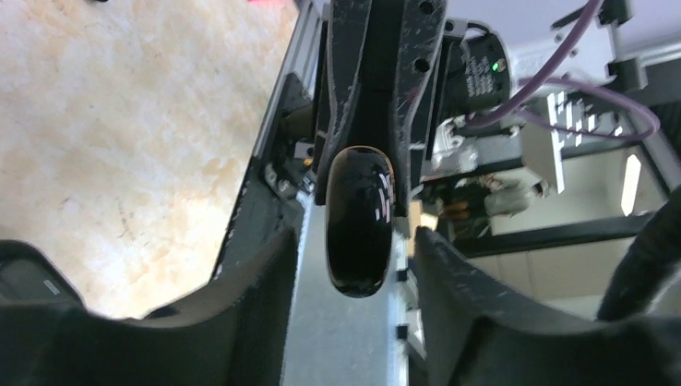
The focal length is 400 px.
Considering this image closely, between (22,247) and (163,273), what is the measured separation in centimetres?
11.3

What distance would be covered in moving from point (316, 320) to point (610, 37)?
438 millimetres

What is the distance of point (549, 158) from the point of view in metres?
1.042

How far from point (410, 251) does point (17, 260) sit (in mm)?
902

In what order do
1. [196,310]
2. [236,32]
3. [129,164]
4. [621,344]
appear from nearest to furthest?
[621,344]
[196,310]
[129,164]
[236,32]

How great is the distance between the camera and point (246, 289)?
0.292ft

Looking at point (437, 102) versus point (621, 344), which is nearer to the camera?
point (621, 344)

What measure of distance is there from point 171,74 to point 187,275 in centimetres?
17.4

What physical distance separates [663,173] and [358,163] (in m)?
5.120

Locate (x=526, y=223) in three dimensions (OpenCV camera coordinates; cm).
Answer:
(203.5, 32.8, 427.7)

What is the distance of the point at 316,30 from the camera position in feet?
2.292

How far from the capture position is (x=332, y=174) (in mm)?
134

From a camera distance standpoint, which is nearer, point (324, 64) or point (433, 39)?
point (433, 39)

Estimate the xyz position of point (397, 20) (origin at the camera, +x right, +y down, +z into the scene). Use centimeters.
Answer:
(2.8, -8.6, 19.6)

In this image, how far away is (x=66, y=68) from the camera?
26.3cm

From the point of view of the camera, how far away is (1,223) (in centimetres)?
21.5

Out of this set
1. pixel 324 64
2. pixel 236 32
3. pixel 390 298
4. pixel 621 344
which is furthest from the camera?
pixel 390 298

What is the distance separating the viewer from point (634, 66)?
0.349 m

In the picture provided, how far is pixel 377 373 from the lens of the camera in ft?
2.176

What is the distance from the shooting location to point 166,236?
317 mm

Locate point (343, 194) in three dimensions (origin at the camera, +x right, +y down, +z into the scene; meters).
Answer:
(0.001, 0.000, 0.127)

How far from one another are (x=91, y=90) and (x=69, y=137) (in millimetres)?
40

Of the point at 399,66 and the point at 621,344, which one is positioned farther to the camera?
the point at 399,66
